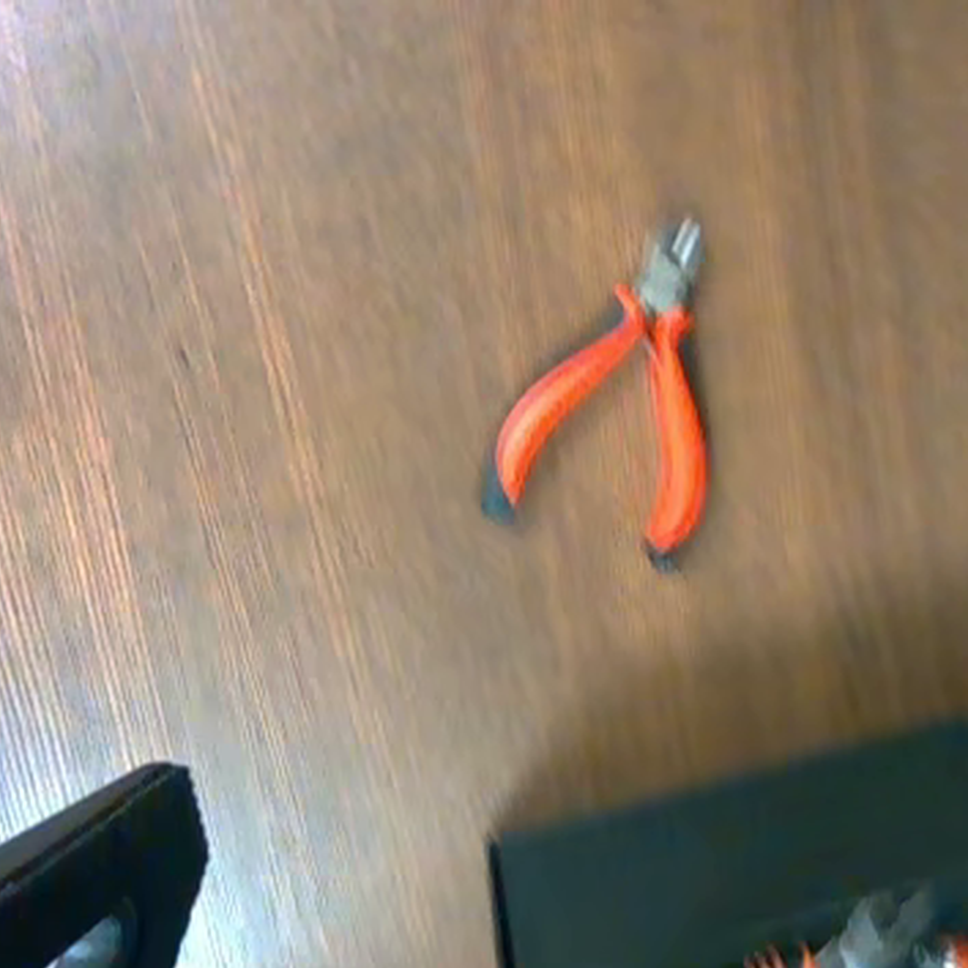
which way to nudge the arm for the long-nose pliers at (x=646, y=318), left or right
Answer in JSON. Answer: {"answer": "right"}
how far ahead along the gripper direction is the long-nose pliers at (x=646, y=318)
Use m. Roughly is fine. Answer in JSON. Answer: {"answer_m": 0.20}
